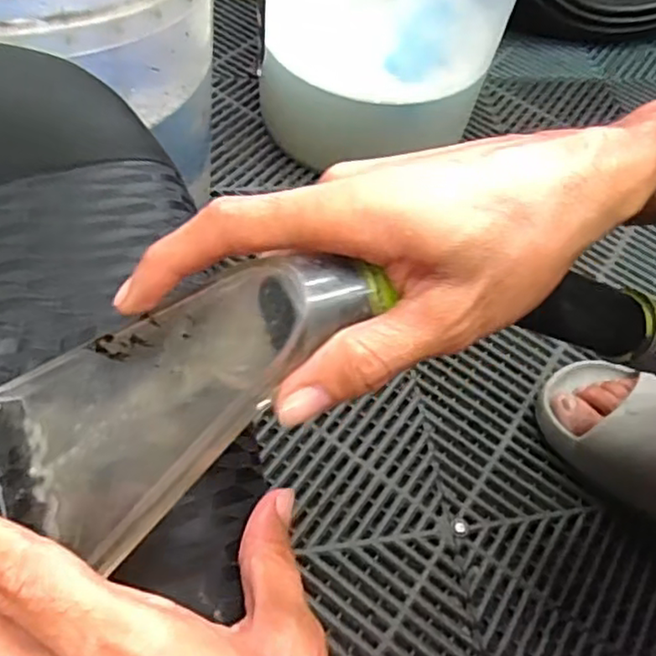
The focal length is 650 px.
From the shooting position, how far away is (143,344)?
24.2cm

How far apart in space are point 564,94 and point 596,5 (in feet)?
0.506

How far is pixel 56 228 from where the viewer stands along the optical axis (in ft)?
1.035

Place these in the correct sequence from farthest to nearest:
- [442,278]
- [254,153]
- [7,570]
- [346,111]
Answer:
[254,153]
[346,111]
[442,278]
[7,570]

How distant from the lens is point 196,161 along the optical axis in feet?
1.929

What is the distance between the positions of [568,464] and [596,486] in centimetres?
2.9

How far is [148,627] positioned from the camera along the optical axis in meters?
0.187

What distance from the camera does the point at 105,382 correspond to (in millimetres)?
248

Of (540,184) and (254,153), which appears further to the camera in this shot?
(254,153)

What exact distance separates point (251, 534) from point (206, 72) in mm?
405

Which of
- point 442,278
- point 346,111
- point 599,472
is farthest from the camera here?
point 346,111

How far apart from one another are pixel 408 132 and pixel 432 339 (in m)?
0.536

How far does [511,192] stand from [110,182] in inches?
8.22

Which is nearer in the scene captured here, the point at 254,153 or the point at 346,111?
the point at 346,111

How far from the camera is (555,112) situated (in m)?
0.881

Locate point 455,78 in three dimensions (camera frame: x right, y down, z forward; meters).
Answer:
(0.139, -0.269, 0.664)

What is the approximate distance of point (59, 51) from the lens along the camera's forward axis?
38.4cm

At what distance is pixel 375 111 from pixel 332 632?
0.481 metres

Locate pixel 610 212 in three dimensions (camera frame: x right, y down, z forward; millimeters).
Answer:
(102, -43, 226)

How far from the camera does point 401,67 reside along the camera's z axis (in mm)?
664

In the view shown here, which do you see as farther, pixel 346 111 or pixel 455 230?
pixel 346 111

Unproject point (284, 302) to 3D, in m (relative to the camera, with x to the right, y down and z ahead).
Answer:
(-0.014, -0.010, 0.221)

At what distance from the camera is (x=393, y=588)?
21.50 inches
